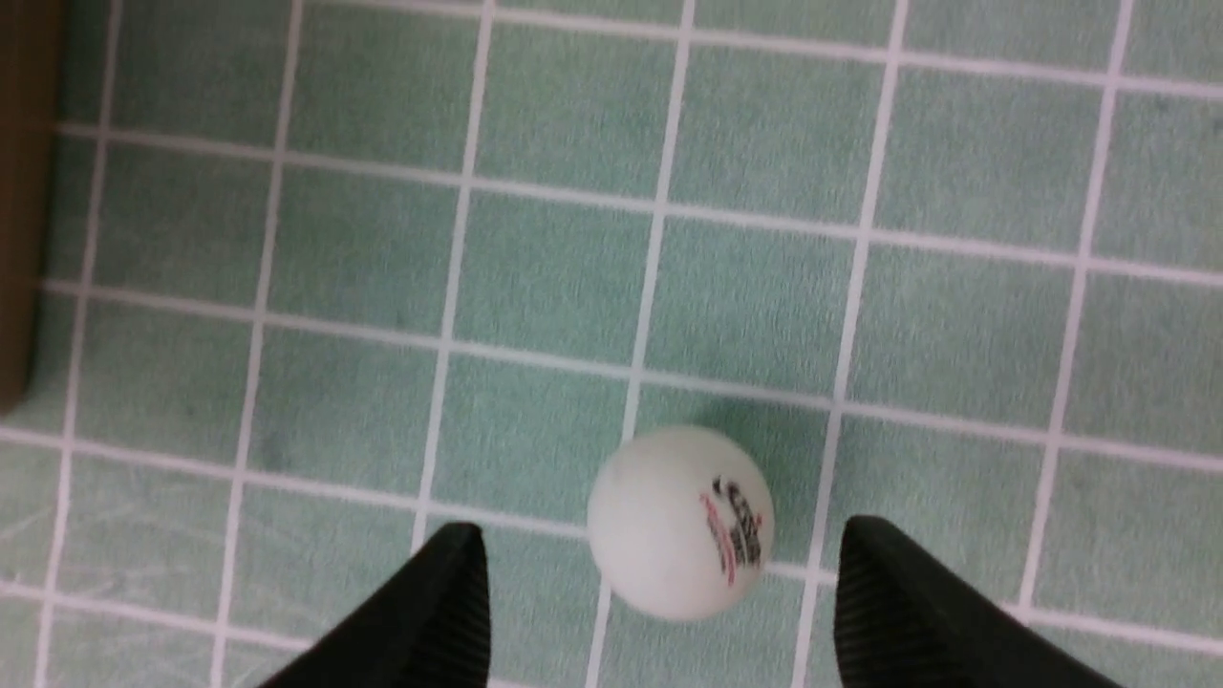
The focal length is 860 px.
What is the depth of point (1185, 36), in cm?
19.6
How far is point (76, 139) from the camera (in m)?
0.228
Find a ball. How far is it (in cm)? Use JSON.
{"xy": [681, 521], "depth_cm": 17.3}
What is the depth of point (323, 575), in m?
0.224
